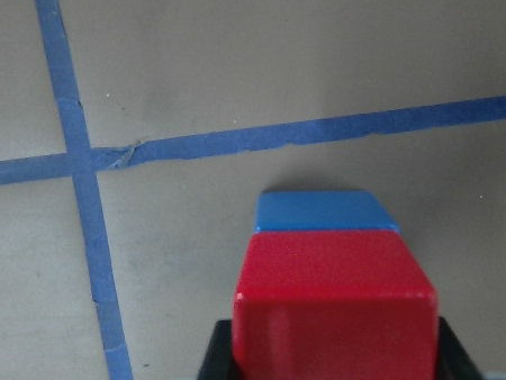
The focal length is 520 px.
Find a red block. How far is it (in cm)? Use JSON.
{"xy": [336, 308], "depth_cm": 13.2}
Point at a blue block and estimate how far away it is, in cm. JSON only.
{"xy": [283, 210], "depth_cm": 19.4}
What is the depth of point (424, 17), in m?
0.211
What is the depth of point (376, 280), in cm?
13.8
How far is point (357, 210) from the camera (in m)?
0.194
